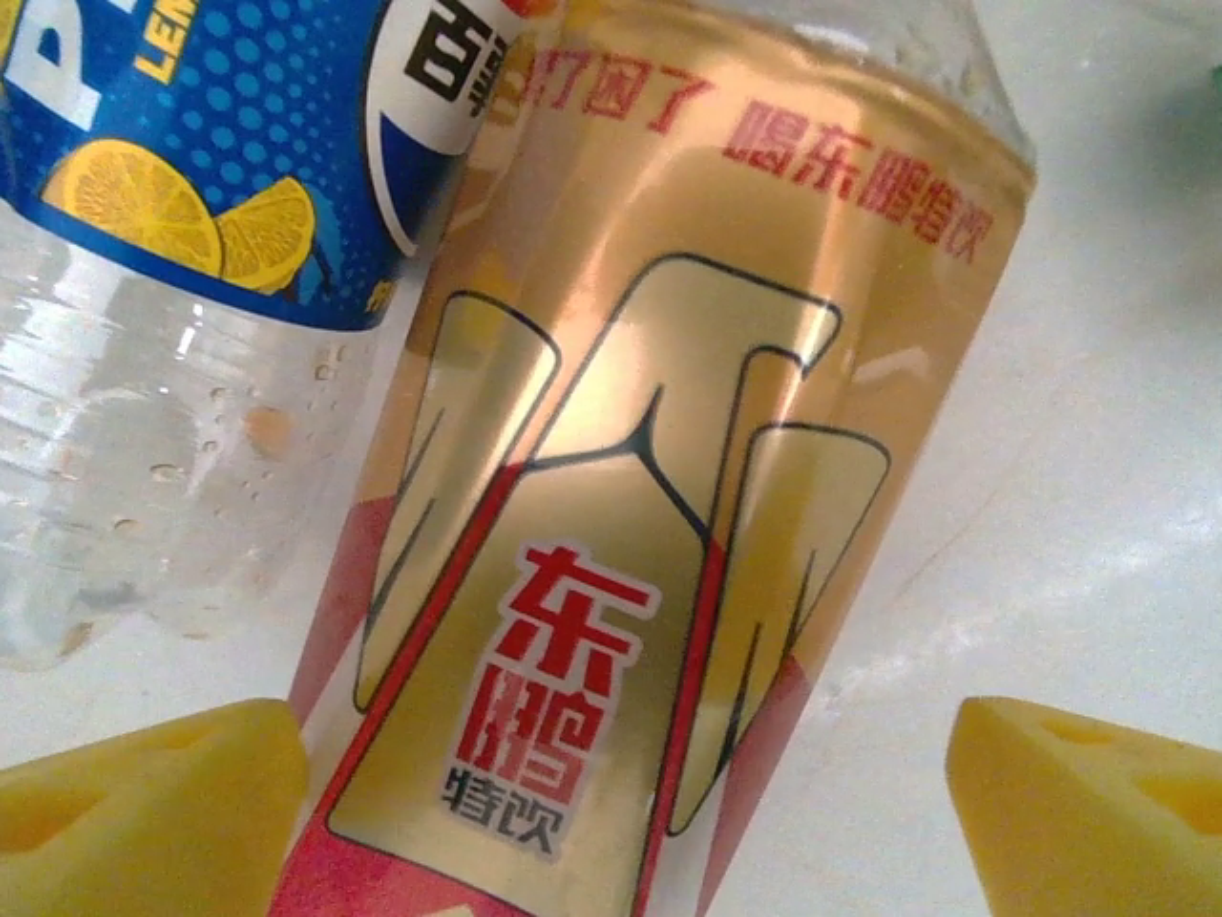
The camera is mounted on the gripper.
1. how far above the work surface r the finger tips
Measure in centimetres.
5.4 cm
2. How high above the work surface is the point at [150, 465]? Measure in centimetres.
4.9 cm
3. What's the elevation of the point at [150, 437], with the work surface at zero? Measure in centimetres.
5.0 cm
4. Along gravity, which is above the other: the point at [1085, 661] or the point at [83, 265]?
the point at [83, 265]
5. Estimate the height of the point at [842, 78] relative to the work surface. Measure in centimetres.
6.5 cm
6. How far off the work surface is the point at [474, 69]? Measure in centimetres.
3.6 cm
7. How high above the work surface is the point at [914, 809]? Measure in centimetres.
0.0 cm
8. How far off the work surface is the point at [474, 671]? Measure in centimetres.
6.5 cm
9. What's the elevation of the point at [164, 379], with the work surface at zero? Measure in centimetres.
5.1 cm
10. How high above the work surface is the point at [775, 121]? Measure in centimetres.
6.4 cm
